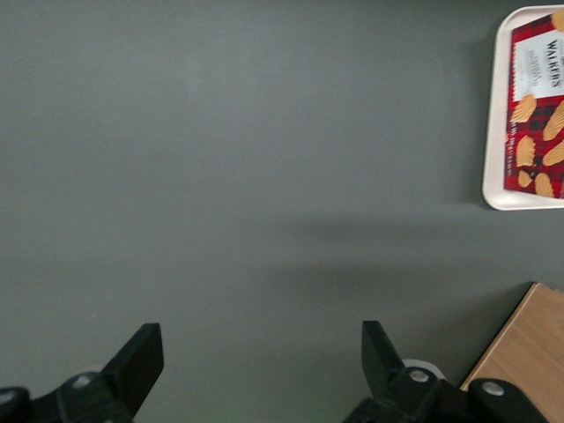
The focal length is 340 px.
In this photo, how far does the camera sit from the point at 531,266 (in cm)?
52.6

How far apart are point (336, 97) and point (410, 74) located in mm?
104

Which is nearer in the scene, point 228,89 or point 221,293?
point 228,89

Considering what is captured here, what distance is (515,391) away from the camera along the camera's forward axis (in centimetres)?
9.4

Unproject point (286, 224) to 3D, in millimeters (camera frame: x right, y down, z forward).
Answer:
(4, 12, 510)

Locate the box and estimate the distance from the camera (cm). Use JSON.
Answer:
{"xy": [537, 110], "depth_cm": 43.1}

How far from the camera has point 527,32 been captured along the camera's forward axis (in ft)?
1.425

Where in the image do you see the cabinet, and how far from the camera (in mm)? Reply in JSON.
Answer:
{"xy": [530, 347], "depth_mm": 487}

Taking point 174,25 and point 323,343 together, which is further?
point 323,343

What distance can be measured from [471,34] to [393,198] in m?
0.239

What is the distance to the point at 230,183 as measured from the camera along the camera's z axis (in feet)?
1.628

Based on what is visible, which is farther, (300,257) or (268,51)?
(300,257)

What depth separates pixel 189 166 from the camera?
0.490 metres

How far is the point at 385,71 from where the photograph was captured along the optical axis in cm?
46.1

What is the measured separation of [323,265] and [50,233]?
417 mm

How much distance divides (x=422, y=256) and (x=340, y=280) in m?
0.130

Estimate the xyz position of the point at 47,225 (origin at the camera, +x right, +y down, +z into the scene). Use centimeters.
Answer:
(-35.6, 1.4, 50.9)

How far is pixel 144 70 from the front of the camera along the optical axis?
460 millimetres

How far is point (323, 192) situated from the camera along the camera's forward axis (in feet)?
1.638
